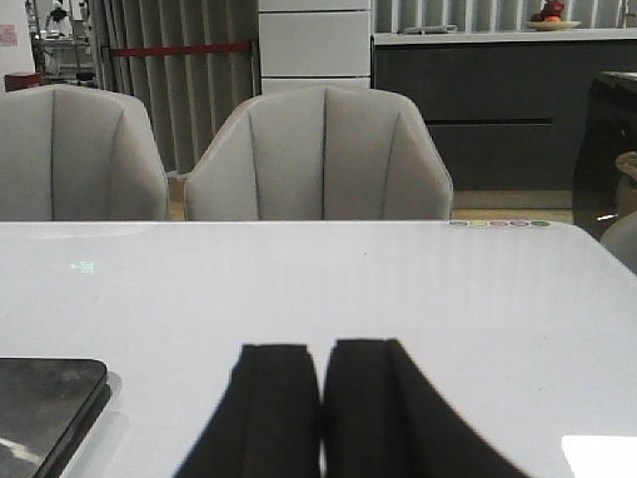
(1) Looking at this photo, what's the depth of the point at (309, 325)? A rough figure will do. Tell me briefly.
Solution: About 60 cm from the camera.
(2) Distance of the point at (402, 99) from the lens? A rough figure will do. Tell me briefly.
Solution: 116 cm or so.
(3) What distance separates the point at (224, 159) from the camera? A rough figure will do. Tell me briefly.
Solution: 113 cm.
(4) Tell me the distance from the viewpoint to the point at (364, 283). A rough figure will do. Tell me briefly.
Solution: Depth: 69 cm.
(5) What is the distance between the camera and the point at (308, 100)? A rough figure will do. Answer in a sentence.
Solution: Its depth is about 120 cm.
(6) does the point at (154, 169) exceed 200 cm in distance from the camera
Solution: no
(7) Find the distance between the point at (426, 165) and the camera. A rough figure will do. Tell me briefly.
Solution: 106 cm or so.
